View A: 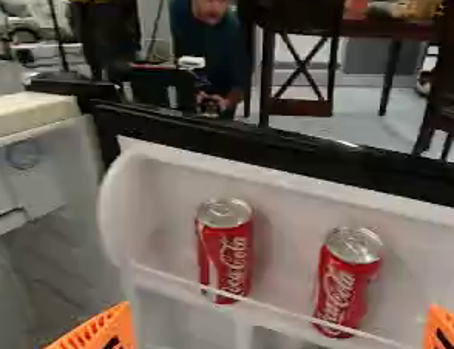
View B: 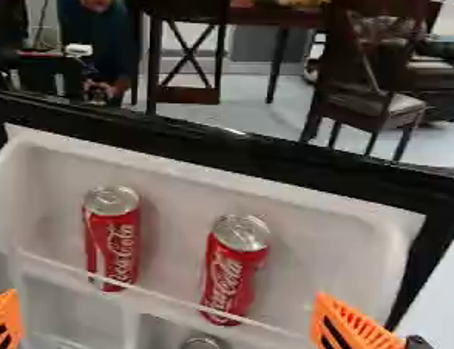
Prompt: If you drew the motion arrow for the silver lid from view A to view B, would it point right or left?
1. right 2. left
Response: 2.

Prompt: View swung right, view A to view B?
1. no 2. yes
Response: 2.

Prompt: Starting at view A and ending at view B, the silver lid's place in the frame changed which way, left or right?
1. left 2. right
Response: 1.

